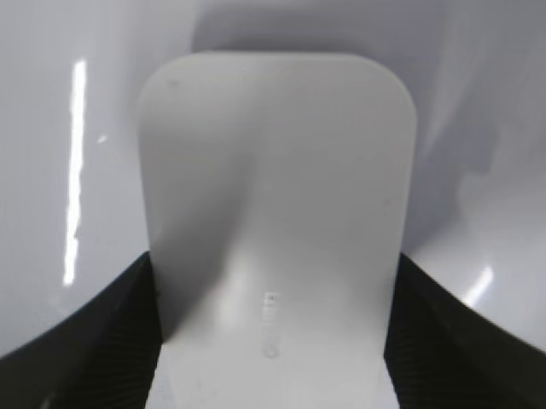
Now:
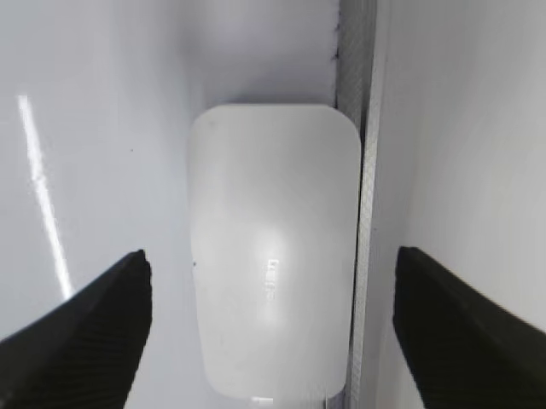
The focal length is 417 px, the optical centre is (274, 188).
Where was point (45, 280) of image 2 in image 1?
out of view
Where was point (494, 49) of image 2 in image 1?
out of view
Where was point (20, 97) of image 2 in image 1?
out of view
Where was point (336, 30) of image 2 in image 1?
out of view
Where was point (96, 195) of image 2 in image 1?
out of view
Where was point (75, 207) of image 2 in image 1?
out of view
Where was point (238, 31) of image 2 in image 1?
out of view
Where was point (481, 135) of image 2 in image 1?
out of view
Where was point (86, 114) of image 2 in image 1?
out of view
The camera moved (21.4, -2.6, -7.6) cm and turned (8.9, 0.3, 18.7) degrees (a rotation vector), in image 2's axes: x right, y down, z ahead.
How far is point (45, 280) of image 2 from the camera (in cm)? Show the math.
In image 1: out of view, so can't triangulate
Estimated depth ≈ 20.5 cm
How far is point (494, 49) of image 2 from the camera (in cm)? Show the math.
In image 1: out of view, so can't triangulate
Estimated depth ≈ 15.8 cm
